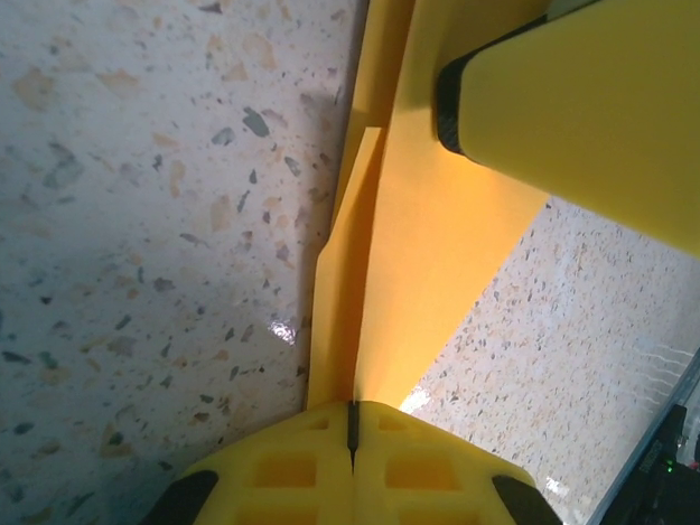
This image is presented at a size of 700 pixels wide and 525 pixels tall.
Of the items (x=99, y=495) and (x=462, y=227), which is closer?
(x=99, y=495)

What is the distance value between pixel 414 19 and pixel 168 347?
0.234 ft

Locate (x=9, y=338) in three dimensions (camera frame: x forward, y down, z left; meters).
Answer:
(0.051, 0.009, 0.041)

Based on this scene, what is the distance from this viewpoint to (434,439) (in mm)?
72

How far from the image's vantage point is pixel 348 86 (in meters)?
0.078

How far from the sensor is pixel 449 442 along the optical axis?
0.234 feet

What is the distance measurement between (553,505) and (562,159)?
0.225 meters

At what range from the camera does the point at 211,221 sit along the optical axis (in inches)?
2.58

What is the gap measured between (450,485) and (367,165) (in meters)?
0.056

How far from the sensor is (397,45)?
0.262 feet

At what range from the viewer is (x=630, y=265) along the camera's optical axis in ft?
0.726

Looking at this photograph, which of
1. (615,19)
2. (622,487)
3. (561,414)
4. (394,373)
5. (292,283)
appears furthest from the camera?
(622,487)

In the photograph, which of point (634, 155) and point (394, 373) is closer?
point (634, 155)

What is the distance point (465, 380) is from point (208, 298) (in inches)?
3.47

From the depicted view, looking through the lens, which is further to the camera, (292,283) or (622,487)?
(622,487)

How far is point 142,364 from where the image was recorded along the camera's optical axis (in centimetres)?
6.3

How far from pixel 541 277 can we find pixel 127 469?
13.5cm

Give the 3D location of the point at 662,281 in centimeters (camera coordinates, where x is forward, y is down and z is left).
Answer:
(28.0, 1.2, -20.2)

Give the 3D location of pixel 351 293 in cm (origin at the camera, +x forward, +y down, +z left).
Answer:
(8.7, 0.6, 0.0)

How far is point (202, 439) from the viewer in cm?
7.2

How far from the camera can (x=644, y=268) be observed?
243mm

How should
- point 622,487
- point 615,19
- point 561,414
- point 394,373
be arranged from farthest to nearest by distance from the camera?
point 622,487 > point 561,414 > point 394,373 > point 615,19

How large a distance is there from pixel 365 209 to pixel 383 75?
2.5 cm
